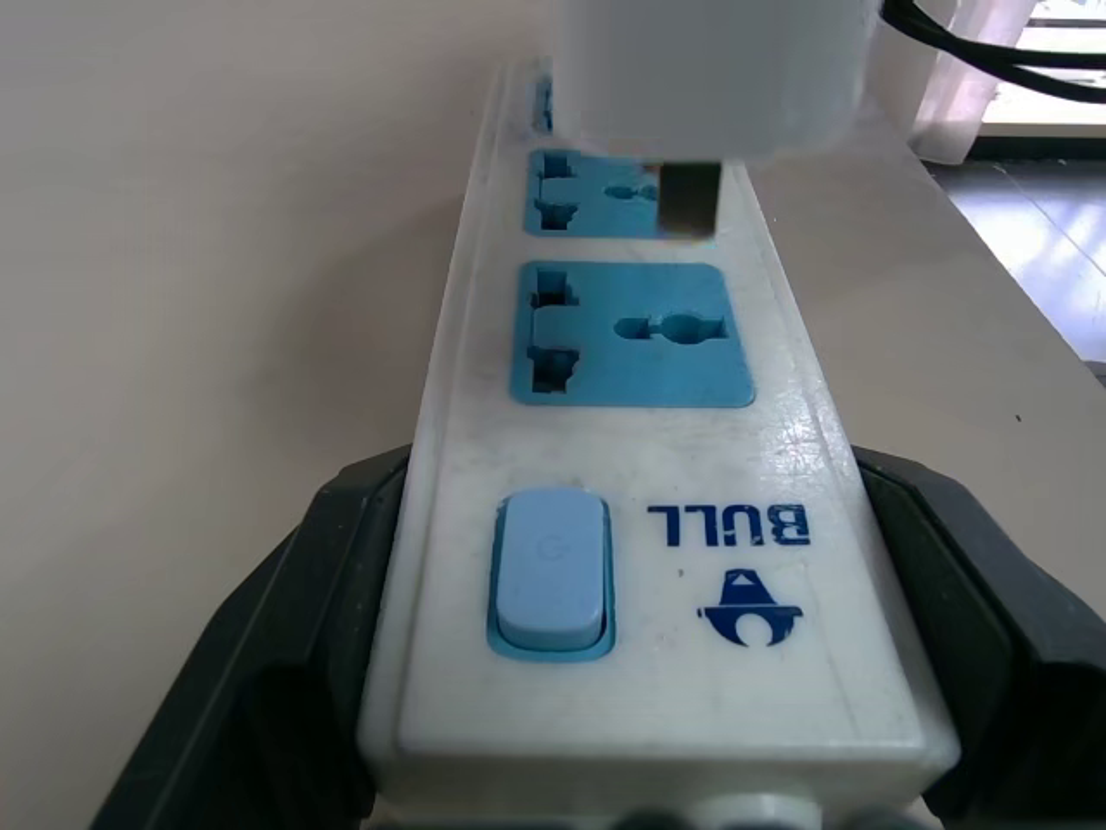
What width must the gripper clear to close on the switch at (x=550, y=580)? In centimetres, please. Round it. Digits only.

1

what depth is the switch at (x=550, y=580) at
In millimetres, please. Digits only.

69

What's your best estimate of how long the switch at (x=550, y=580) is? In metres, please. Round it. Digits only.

0.02

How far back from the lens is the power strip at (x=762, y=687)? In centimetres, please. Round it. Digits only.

6

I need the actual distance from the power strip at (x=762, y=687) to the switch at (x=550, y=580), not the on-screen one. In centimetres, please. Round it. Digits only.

2

